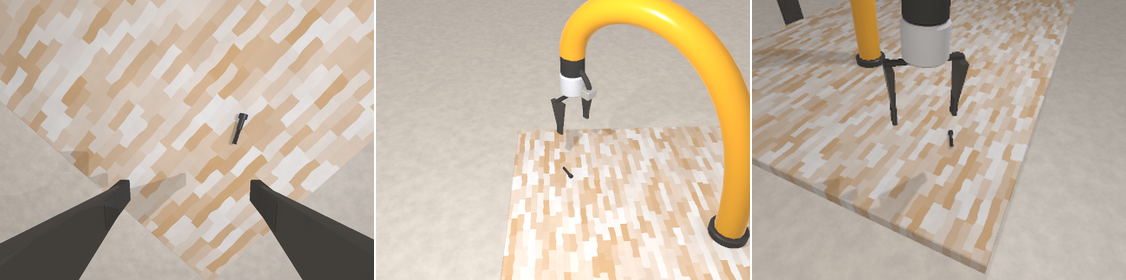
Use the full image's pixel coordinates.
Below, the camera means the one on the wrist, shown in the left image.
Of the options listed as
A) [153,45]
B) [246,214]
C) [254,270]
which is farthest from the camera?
[254,270]

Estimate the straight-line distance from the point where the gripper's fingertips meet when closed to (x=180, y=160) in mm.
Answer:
115

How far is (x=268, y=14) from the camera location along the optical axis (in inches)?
8.08

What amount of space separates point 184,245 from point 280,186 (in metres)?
0.186

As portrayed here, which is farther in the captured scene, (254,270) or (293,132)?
(254,270)

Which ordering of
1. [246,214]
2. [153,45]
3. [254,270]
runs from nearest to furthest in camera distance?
[153,45] → [246,214] → [254,270]

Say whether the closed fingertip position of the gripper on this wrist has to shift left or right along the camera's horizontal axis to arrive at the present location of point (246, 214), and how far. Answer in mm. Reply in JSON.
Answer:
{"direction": "right", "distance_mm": 94}

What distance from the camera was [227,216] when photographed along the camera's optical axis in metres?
0.243

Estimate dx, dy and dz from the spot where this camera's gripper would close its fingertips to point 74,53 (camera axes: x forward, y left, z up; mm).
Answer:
(103, 172, 172)

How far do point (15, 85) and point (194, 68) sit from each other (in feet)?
0.922

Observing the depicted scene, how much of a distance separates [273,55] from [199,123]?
14.2cm

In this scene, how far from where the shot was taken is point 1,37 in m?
0.226

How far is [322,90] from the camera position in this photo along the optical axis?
0.214 meters

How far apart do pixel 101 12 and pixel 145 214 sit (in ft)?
1.040

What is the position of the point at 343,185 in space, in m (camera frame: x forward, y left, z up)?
(0.836, -0.880, -0.256)

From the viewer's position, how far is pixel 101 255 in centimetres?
96.2

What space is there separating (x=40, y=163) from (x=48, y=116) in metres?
0.968

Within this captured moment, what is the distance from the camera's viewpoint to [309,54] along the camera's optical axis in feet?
0.685

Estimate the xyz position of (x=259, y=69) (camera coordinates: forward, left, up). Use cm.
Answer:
(21.4, -10.4, 10.2)

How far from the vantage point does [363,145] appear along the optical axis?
8.66 inches

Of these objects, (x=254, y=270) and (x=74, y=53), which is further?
(x=254, y=270)

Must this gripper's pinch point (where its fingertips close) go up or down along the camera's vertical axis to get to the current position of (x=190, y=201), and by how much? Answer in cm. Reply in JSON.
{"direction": "down", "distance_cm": 6.0}

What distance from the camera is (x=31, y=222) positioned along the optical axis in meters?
0.957

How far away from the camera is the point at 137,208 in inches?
9.78

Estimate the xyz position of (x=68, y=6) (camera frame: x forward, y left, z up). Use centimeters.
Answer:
(21.6, 17.3, 19.5)

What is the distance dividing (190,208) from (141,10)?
30.9 cm
